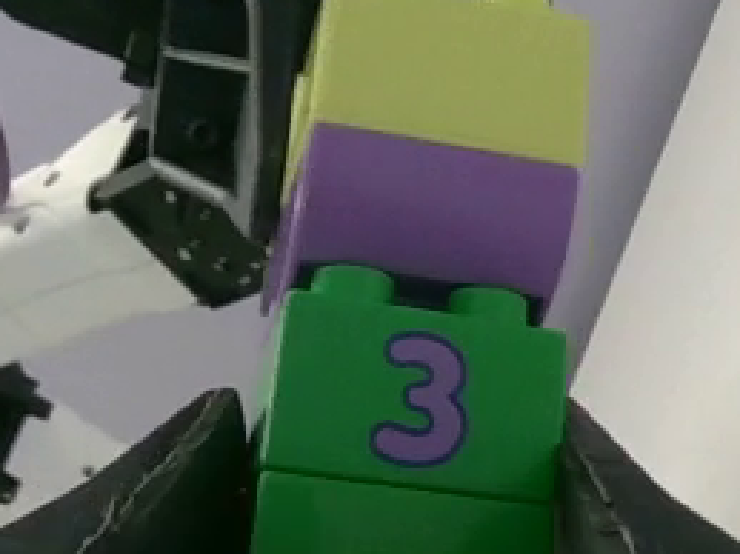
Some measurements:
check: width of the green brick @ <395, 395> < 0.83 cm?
nope
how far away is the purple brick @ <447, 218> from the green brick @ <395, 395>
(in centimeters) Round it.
approx. 2 cm
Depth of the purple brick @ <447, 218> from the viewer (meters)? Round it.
approx. 0.13 m
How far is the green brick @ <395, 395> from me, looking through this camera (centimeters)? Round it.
approx. 12 cm
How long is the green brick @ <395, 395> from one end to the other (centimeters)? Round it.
approx. 3 cm
